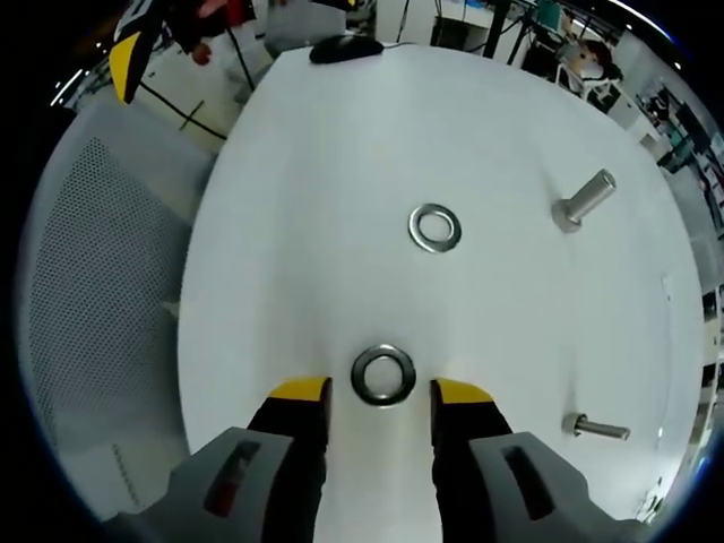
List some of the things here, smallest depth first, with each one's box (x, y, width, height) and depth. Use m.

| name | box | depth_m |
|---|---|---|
| metal washer | [351, 344, 65, 63] | 0.120 |
| metal washer | [408, 204, 54, 49] | 0.143 |

